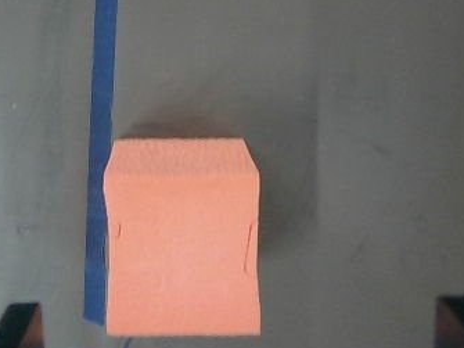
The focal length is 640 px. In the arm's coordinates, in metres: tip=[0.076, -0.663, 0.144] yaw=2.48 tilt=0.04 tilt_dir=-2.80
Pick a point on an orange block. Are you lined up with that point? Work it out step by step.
Orange block: at (182, 197)
Where the gripper would land: (215, 219)
Offset right in the image ≈ -0.013 m
Offset up in the image ≈ 0.008 m
Image right, in the arm's axes = (cos(yaw), sin(yaw)) = (cos(2.48), sin(2.48)) = (-0.789, 0.614)
Image up, in the arm's axes = (-sin(yaw), cos(yaw)) = (-0.614, -0.789)
Move = offset right * image right + offset up * image up = -0.013 * (-0.789, 0.614) + 0.008 * (-0.614, -0.789) = (0.005, -0.014) m
New position = tip + move = (0.076, -0.663) + (0.005, -0.014) = (0.081, -0.677) m
Length of the move = sqrt(0.005^2 + (-0.014)^2) = 0.015 m
Lined up (within 0.02 m)? 0.015 < 0.02, so yes
